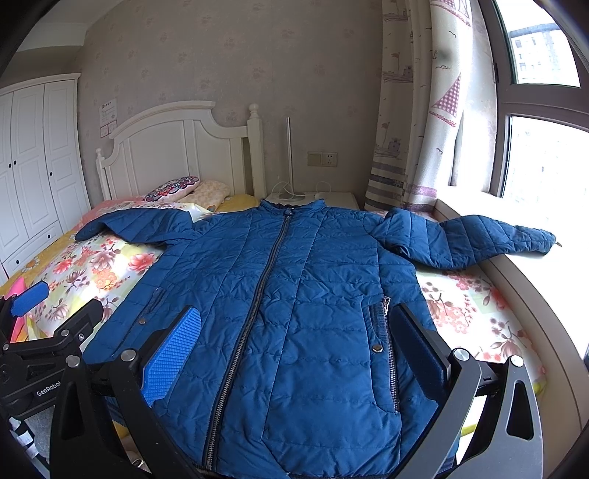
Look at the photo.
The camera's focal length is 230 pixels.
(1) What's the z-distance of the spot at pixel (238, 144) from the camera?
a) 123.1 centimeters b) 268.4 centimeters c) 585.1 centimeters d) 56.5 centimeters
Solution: a
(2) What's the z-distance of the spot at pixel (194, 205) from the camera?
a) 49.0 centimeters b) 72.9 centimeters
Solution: b
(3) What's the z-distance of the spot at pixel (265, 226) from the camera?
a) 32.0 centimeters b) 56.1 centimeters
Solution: b
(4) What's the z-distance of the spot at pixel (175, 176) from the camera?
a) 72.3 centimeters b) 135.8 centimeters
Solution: b
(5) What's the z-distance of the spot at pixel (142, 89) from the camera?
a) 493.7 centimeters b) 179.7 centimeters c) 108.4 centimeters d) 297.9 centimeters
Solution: c
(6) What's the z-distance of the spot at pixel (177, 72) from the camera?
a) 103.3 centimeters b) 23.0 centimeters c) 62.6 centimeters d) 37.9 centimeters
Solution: a
